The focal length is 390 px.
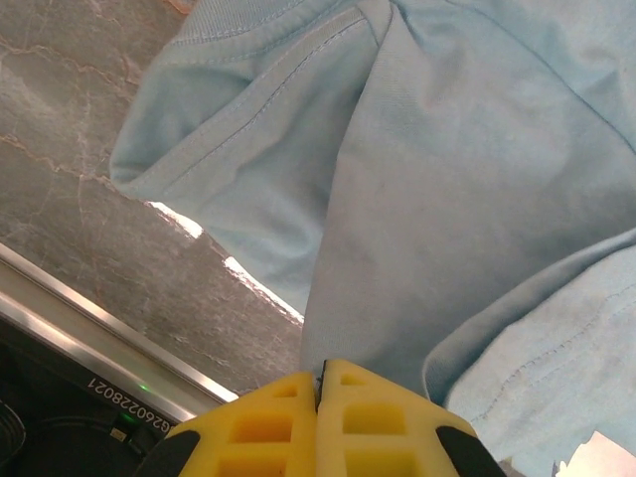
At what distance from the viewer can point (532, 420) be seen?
166 mm

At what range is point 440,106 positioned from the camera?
14.7cm

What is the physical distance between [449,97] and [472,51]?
19 millimetres

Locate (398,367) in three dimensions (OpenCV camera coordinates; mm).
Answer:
(32, 47, 145)

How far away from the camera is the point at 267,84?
13.1cm

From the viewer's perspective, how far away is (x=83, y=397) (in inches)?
6.82

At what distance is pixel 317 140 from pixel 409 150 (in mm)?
36

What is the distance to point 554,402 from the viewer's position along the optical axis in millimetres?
164

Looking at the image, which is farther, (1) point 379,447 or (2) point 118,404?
(2) point 118,404

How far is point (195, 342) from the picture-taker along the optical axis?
7.02 inches

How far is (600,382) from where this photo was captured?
16.5 centimetres

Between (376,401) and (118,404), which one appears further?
(118,404)

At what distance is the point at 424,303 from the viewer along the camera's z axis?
0.497 ft

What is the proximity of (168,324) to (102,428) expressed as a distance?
0.055 metres

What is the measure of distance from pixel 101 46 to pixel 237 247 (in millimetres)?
88

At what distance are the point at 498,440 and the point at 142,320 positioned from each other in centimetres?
16.2

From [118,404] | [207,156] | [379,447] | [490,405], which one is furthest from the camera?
[118,404]

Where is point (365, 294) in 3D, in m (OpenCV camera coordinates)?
(0.019, 0.020, 0.144)

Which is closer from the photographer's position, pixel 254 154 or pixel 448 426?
pixel 448 426

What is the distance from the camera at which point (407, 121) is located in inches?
5.78

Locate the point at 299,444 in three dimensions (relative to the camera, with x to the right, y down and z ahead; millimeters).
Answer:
(-2, 33, 63)

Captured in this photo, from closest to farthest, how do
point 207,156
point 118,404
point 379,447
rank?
point 379,447 < point 207,156 < point 118,404

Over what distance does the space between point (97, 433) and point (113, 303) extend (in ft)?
0.194
